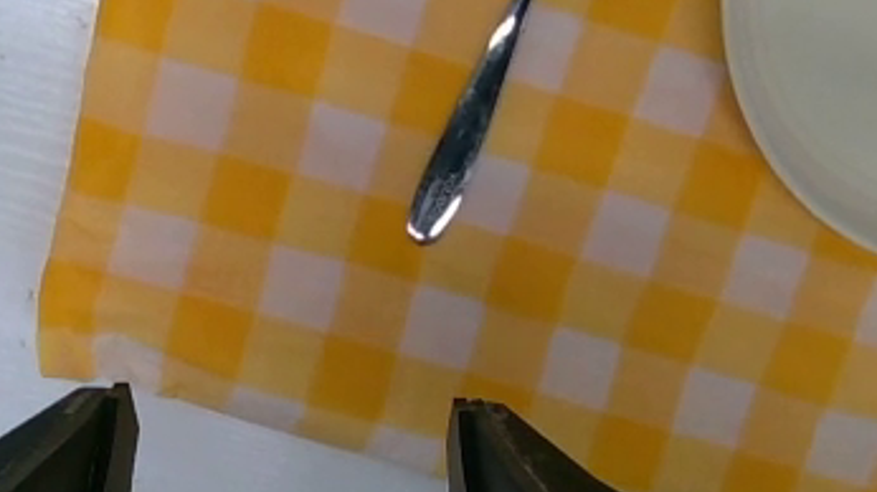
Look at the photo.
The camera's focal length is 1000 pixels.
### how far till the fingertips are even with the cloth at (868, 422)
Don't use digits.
Twelve centimetres

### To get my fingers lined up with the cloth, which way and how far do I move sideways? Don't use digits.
Twenty centimetres to the right

